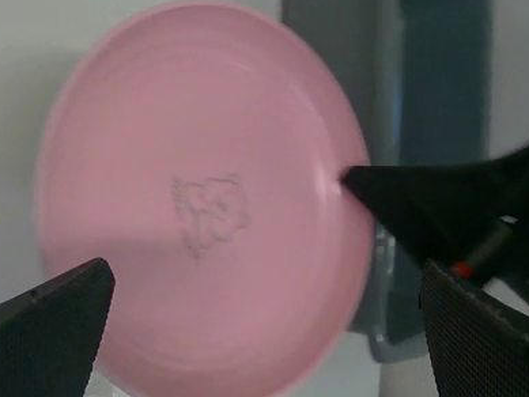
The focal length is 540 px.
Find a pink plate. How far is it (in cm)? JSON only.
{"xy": [200, 140], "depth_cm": 26.8}
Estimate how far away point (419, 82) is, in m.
0.828
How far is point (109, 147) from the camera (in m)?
0.233
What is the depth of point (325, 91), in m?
0.312
